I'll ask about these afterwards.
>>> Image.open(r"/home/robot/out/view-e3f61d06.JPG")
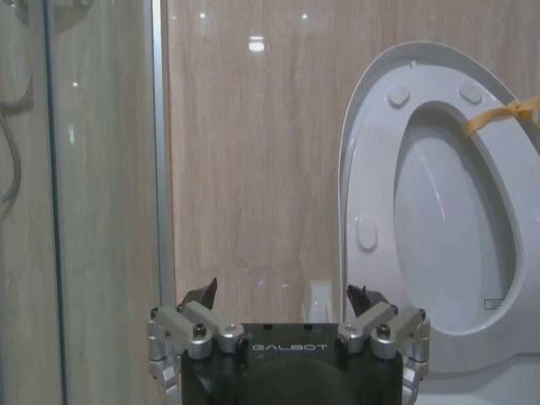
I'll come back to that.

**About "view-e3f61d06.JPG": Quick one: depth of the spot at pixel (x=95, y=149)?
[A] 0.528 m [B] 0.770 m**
[B] 0.770 m

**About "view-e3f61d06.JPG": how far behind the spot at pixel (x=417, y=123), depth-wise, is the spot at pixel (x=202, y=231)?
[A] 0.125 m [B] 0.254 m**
[B] 0.254 m

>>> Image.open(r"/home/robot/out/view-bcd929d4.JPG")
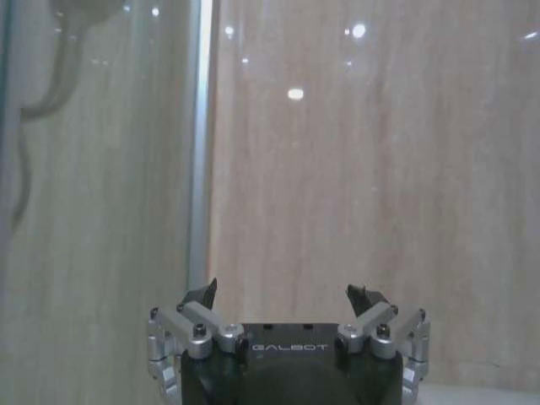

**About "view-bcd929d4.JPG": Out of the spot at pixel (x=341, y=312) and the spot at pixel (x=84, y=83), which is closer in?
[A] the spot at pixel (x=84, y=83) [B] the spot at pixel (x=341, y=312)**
[B] the spot at pixel (x=341, y=312)

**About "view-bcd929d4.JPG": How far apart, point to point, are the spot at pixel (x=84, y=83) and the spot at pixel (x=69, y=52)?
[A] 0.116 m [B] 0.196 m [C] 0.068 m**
[C] 0.068 m

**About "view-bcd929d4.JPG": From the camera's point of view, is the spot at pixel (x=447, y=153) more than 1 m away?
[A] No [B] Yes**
[A] No

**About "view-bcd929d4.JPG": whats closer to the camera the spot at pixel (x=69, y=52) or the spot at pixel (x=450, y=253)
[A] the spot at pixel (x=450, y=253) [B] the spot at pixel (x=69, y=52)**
[A] the spot at pixel (x=450, y=253)

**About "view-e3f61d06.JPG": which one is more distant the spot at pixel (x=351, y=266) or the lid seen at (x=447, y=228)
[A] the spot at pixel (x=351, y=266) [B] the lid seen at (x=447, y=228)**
[B] the lid seen at (x=447, y=228)

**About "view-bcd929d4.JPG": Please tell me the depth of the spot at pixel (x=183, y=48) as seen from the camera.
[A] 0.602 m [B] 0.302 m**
[A] 0.602 m

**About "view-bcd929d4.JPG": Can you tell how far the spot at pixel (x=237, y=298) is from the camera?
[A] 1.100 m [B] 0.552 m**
[B] 0.552 m

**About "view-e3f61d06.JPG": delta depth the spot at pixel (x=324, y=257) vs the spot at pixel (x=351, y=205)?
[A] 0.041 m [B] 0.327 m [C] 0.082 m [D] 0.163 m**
[B] 0.327 m

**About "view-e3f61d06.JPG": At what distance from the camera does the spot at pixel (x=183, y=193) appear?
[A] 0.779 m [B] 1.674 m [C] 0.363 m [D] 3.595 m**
[A] 0.779 m

